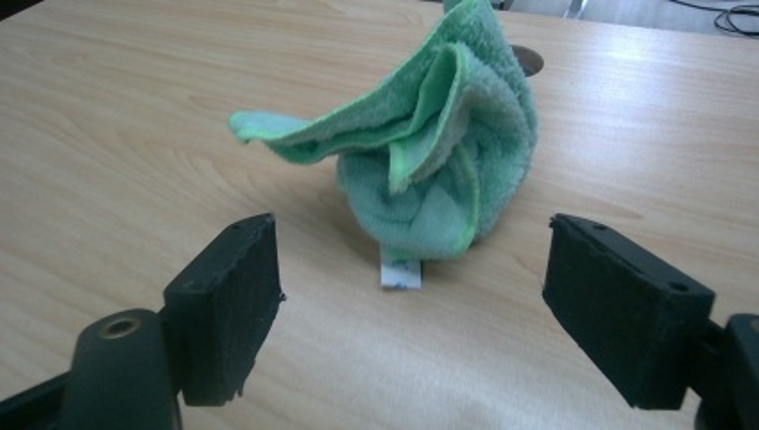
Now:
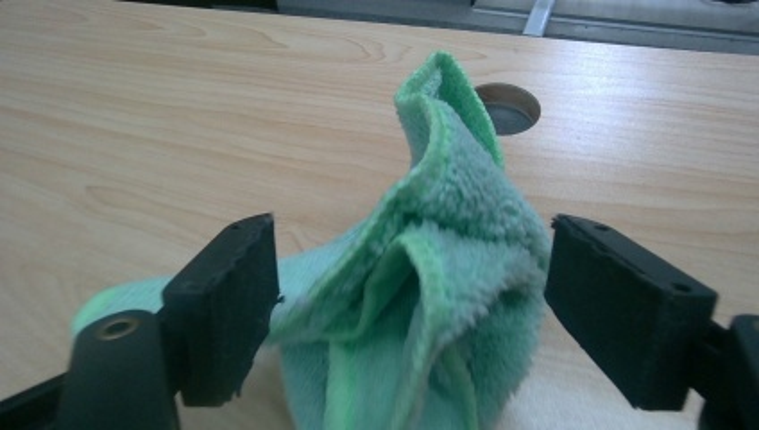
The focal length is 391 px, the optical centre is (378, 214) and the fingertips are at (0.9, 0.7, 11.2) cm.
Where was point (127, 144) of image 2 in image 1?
[219, 71]
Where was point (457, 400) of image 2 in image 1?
[467, 202]
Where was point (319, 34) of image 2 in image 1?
[371, 6]
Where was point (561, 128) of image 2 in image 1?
[566, 77]
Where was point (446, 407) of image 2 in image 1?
[459, 209]
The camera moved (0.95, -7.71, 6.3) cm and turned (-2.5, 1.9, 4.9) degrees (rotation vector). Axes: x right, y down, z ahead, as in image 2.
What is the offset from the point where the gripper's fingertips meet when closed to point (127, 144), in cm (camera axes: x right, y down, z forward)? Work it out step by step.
In image 1: (219, 71)
Lens distortion: small
Corrected for the turn = (219, 71) rotated by (2.5, -1.9, -4.9) degrees = (188, 64)
Parallax in y = 64 - 144 = -80 px
Pixels from centre = 64 - 214 = -150 px
Depth = (focal length · move down - pixels from centre · move ahead) / parallax = (391 · (-7.71) - (-150) · 6.3) / (-80) = (-3014.61 - (-945)) / (-80) = -2069.61 / (-80) = 25.9 cm
Right of the camera ≈ -16.8 cm
Down from the camera ≈ -4.7 cm
Offset = (right, down, depth) - fingertips = (-16.8, -4.7, 25.9) - (0.9, 0.7, 11.2) = (-17.7, -5.4, 14.7) cm
Is that point where the fingertips would close? no
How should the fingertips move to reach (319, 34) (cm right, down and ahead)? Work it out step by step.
In image 1: (371, 6)
Lens distortion: small
Corrected for the turn = (371, 6) rotated by (2.5, -1.9, -4.9) degrees = (339, -15)
Parallax in y = -15 - 34 = -49 px
Pixels from centre = -15 - 214 = -229 px
Depth = (focal length · move down - pixels from centre · move ahead) / parallax = (391 · (-7.71) - (-229) · 6.3) / (-49) = (-3014.61 - (-1442.7)) / (-49) = -1571.91 / (-49) = 32.1 cm
Right of the camera = (x - centre x) · depth / focal length = (319 - 378) · 32.1 / 391 = -4.8 cm
Down from the camera = (y - centre y) · depth / focal length = (34 - 214) · 32.1 / 391 = -14.8 cm
Offset = (right, down, depth) - fingertips = (-4.8, -14.8, 32.1) - (0.9, 0.7, 11.2) = (-5.7, -15.5, 20.9) cm
Is that point where the fingertips would close? no
